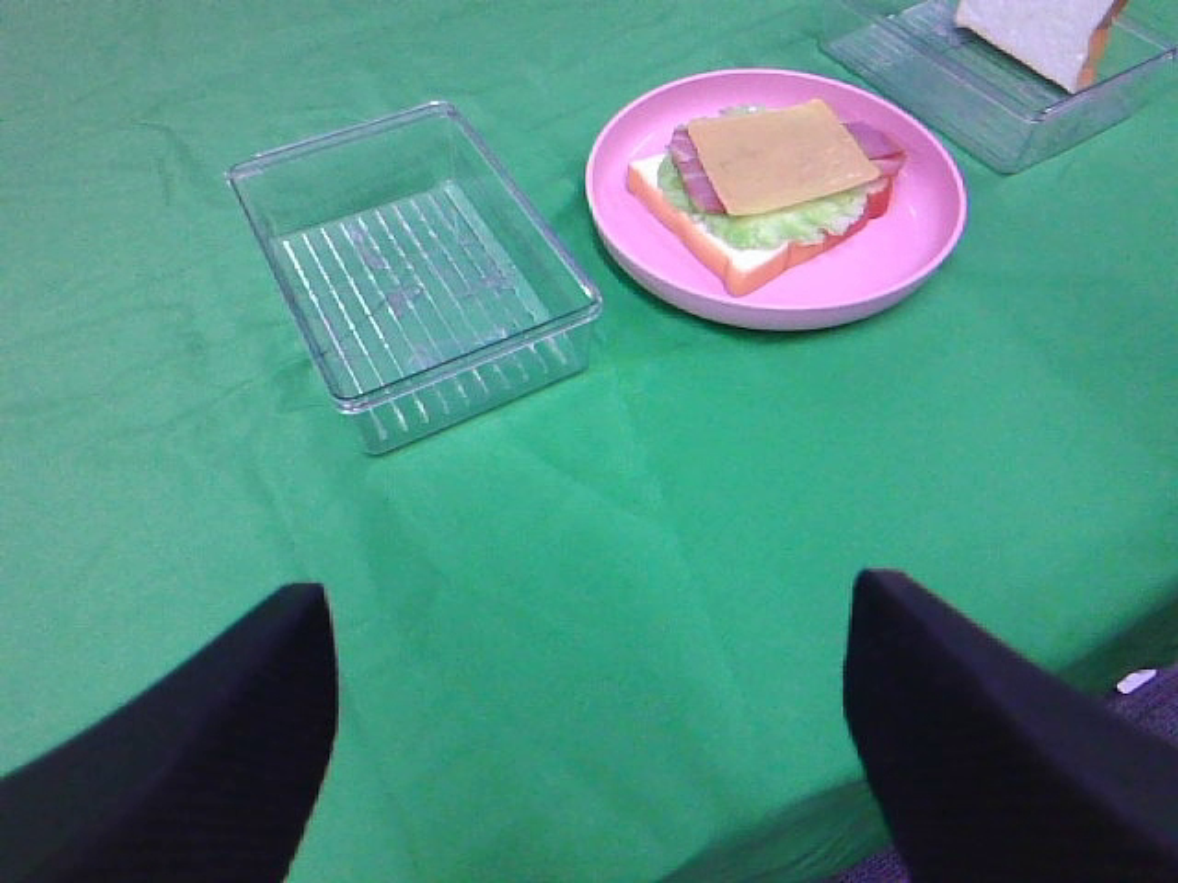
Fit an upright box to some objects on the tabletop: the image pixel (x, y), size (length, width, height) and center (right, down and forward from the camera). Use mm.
clear plastic container: [427, 295]; [194, 132, 51]; [-93, -93, 475] mm

